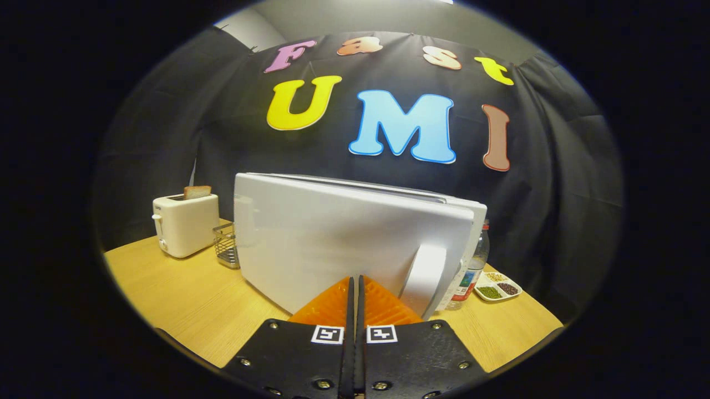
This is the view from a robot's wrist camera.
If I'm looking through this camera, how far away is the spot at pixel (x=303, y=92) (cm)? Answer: 56.0cm.
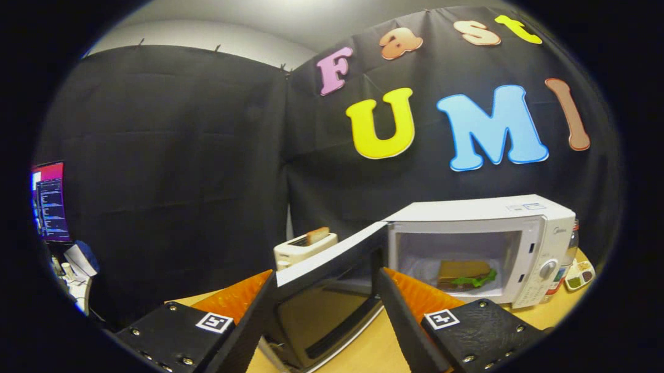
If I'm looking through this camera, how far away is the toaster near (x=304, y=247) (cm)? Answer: 50.9cm.
